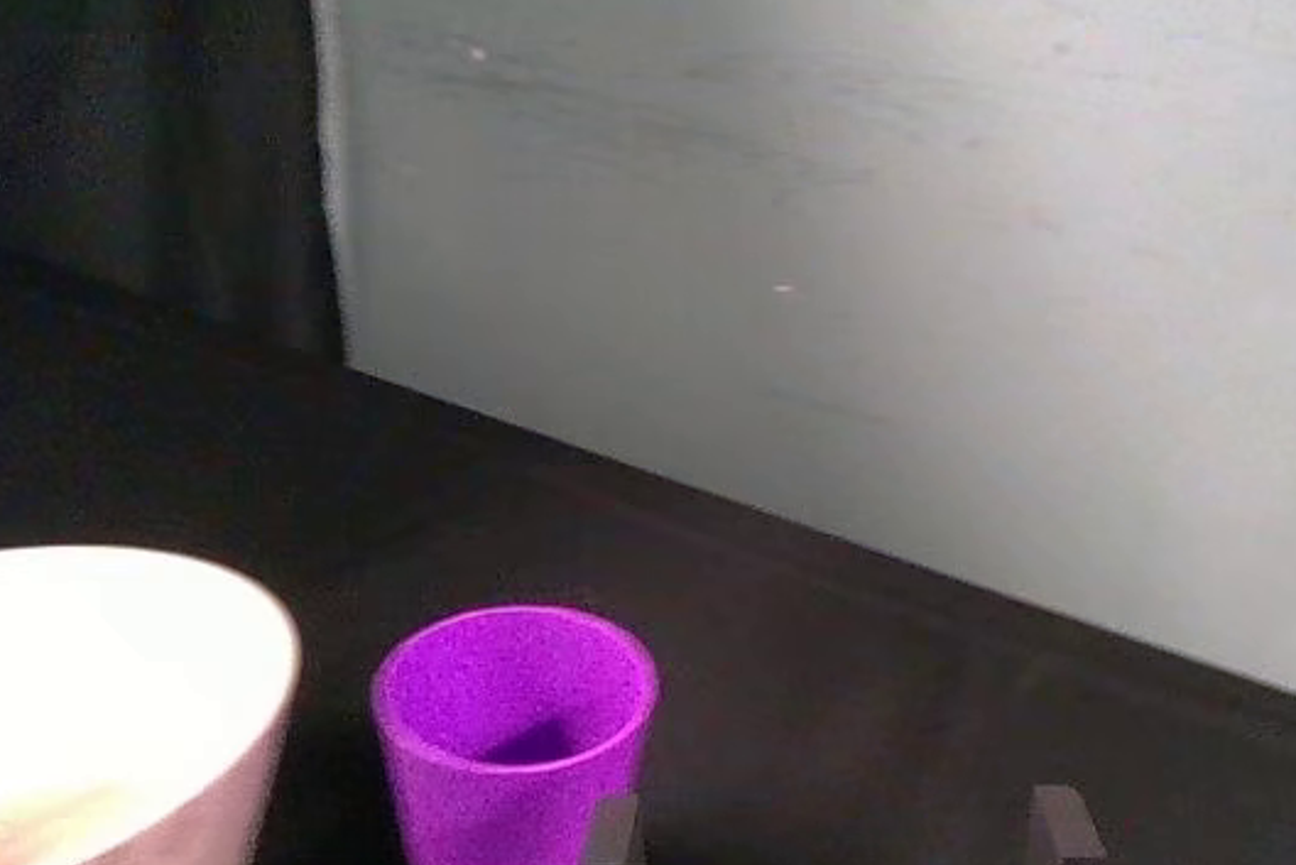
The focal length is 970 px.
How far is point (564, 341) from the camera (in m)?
0.889
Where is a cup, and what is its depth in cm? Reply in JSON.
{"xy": [513, 711], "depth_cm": 26.6}
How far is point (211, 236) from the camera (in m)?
0.873
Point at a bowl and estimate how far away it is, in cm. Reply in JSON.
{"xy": [143, 667], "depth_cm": 27.0}
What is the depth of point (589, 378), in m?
0.891
